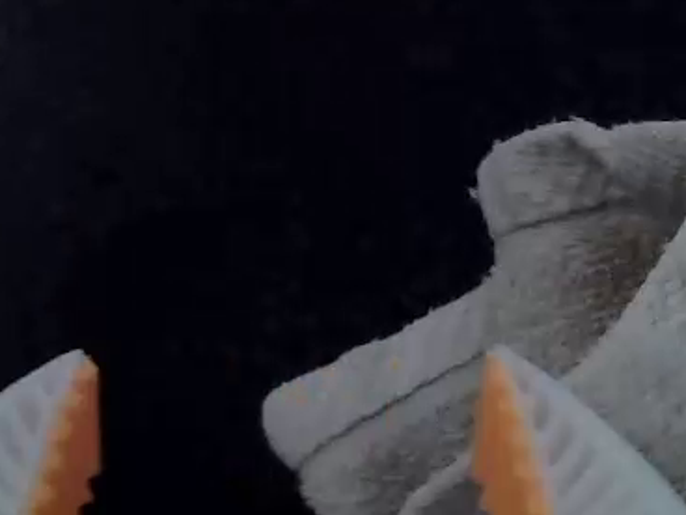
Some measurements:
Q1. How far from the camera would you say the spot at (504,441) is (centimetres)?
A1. Around 13.0 cm.

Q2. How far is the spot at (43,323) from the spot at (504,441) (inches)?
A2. Around 6.5 in.

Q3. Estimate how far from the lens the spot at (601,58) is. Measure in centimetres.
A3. Around 24.5 cm.

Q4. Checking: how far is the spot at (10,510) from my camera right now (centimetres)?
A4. Around 10.9 cm.

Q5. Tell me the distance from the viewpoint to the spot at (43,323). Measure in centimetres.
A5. Around 26.1 cm.

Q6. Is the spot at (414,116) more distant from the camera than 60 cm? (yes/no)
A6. No.

